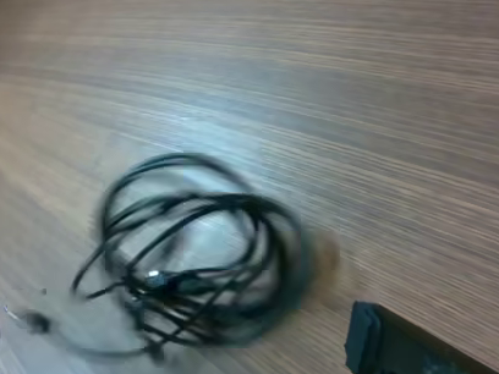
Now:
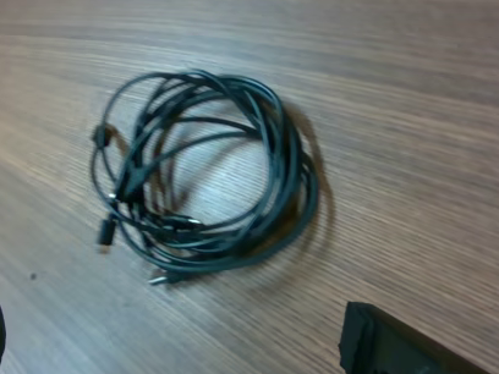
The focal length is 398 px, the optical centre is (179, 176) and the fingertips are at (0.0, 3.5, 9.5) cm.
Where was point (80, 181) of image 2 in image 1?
[92, 210]
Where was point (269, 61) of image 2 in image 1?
[257, 119]
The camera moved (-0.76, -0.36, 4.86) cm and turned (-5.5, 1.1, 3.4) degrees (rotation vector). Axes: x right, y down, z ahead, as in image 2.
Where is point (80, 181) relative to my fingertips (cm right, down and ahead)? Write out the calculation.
Match in image 1: (92, 210)
Lens distortion: small
Corrected for the turn = (92, 210) rotated by (5.5, -1.1, -3.4) degrees = (85, 177)
Disparity in x = 85 − 80 = 5 px, too small to triangulate
Estimated depth ≈ 32.6 cm
Right of the camera = (x − centre x) × depth / focal length = (80 − 179) × 32.6 / 398 = -8.1 cm
Down from the camera = (y − centre y) × depth / focal length = (181 − 176) × 32.6 / 398 = 0.4 cm
Offset = (right, down, depth) − fingertips = (-8.1, 0.4, 32.6) − (0.0, 3.5, 9.5) = (-8.1, -3.1, 23.1) cm
Would the fingertips close on that exact spot? no
